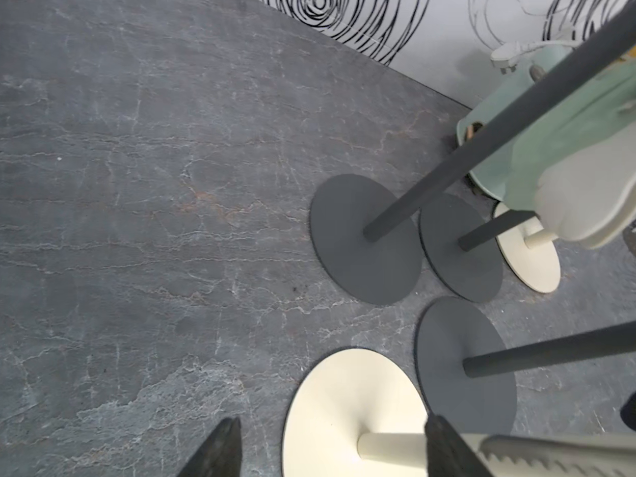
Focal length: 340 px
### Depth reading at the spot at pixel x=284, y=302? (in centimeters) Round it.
29 centimetres.

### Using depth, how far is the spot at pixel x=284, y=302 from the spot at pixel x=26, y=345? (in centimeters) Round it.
16 centimetres.

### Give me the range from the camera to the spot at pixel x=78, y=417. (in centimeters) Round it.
20 centimetres.

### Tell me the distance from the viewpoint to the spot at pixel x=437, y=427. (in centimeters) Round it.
9 centimetres.

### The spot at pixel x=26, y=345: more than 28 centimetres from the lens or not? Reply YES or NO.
NO.

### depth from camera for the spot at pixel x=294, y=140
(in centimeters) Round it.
37 centimetres.

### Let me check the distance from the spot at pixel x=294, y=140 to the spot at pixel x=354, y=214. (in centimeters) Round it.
10 centimetres.

